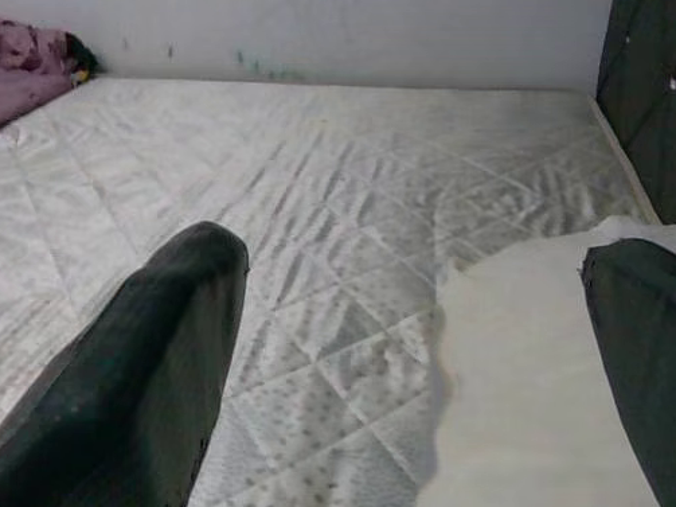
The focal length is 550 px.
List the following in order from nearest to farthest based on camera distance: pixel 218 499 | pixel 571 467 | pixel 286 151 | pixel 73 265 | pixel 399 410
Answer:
pixel 571 467
pixel 218 499
pixel 399 410
pixel 73 265
pixel 286 151

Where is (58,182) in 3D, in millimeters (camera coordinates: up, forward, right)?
(124, 980, -482)

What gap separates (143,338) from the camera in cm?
6.6

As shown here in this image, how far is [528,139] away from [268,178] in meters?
0.492

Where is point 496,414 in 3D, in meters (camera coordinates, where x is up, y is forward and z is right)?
(-0.112, 0.380, 0.110)

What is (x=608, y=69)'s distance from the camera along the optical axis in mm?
1071

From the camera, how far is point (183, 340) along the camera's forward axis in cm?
7.2

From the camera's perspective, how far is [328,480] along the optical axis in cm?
49.1

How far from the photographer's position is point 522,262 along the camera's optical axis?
531mm

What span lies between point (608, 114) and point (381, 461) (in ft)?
2.902

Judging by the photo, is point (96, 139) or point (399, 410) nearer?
point (399, 410)

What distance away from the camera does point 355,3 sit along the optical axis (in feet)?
3.996

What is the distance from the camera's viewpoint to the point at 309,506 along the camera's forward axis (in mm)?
473

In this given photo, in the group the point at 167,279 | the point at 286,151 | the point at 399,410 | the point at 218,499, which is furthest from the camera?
the point at 286,151

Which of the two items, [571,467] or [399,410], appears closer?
[571,467]

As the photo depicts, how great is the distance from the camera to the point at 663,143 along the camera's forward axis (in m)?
0.773

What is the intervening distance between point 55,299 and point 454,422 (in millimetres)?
542

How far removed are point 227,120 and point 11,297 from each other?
58.7 cm

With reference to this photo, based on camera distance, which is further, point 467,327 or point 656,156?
point 656,156

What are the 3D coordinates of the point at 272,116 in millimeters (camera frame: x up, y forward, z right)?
(292, 1173, -139)

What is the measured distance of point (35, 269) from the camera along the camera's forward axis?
77.1 cm

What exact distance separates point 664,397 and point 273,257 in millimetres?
695

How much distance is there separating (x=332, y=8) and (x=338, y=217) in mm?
646
